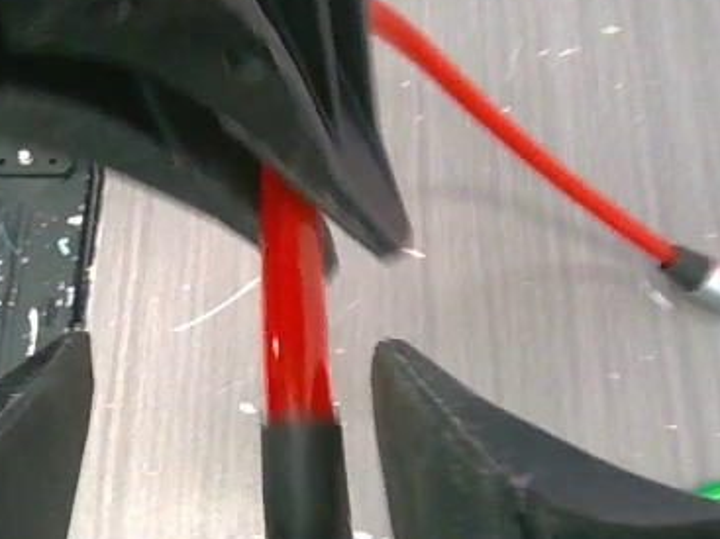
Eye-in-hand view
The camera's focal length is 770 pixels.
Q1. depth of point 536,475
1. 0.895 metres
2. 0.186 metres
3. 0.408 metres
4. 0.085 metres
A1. 4.

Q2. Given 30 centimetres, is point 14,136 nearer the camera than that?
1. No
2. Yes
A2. 2.

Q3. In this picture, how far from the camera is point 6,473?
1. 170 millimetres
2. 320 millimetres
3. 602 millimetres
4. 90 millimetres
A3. 4.

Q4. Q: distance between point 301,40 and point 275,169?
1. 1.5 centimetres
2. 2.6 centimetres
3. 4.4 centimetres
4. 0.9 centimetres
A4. 2.

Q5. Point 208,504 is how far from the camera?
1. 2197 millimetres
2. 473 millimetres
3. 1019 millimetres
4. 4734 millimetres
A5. 2.

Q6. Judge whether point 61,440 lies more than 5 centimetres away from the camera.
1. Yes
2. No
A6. 1.

